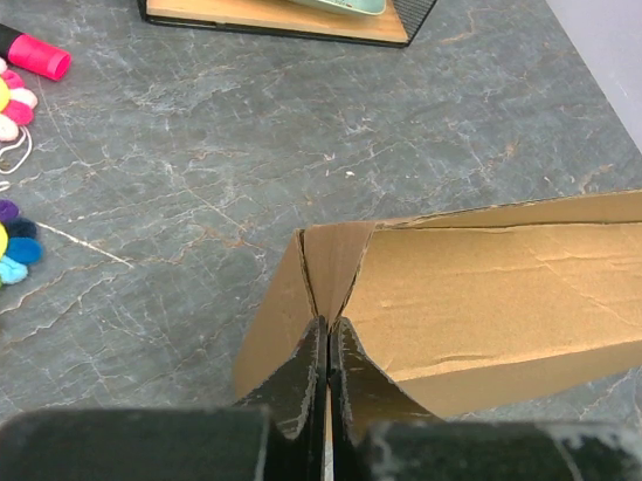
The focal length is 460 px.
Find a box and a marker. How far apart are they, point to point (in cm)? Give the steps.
Box: pixel (485, 307), depth ≈ 18.1 cm
Marker: pixel (26, 52), depth ≈ 33.5 cm
Offset across the image ≈ 33.8 cm
Depth offset = 33.5 - 18.1 = 15.4 cm
Distance = √(offset across the image² + depth offset²) = √(33.8² + 15.4²) = 37.1 cm
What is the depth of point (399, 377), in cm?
15.6
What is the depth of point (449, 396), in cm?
20.3
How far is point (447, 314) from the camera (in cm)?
17.4
